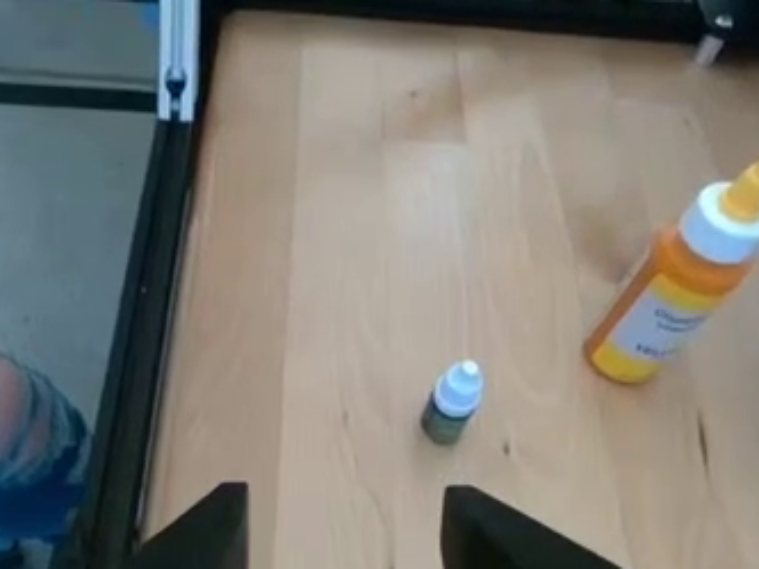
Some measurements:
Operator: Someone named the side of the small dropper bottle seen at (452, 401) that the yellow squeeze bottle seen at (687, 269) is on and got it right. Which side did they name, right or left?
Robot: Right
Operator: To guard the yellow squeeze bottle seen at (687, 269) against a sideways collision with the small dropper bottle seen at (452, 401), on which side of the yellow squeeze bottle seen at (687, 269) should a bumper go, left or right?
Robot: Left
